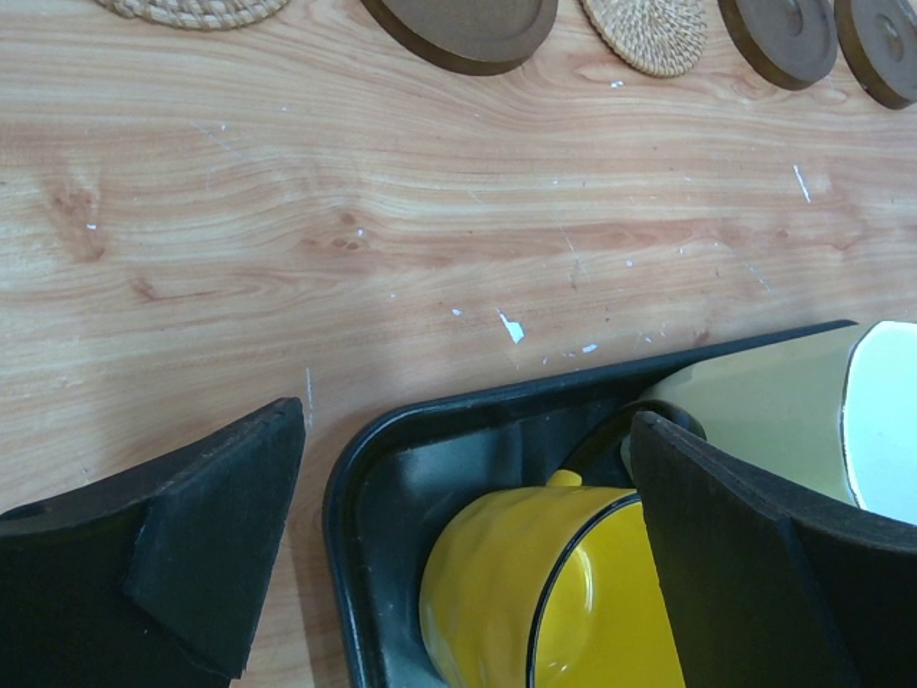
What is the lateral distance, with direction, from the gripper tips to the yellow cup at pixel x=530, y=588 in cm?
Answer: Right by 1.8 centimeters.
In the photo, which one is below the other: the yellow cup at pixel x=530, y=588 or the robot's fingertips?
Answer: The yellow cup at pixel x=530, y=588.
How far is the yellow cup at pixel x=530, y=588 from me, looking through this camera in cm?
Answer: 14.7 centimeters.
